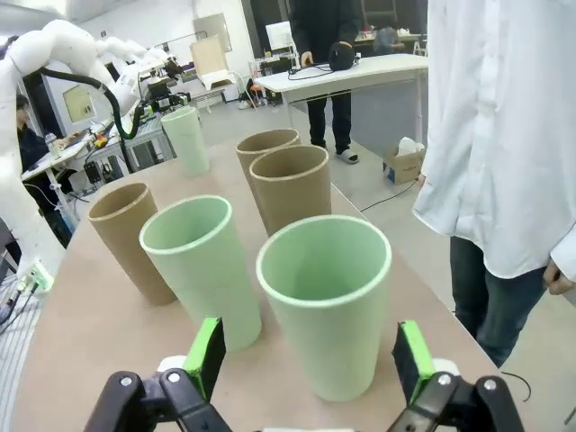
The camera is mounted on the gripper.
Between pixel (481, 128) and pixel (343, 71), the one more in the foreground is pixel (481, 128).
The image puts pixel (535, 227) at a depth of 1.3 feet.
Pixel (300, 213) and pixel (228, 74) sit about 6.8 feet from each other.
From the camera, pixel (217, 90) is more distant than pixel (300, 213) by 5.5 feet.
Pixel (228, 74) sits 6.8 feet from the camera.
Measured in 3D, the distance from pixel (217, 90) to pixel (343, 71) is 2.8 feet.
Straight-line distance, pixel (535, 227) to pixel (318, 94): 4.9 feet.
